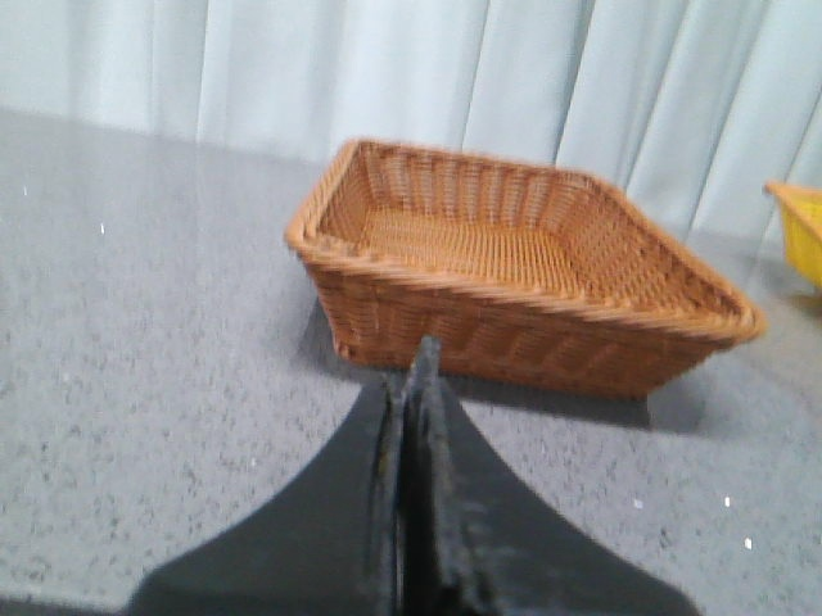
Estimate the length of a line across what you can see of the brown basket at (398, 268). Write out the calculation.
Real size ≈ 23.1 cm
Edge pixels: (288, 242), (750, 302)
Size in the image = √((750 - 288)² + (302 - 242)²) = 466 px
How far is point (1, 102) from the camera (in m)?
0.74
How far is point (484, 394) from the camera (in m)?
0.32
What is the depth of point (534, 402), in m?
0.33
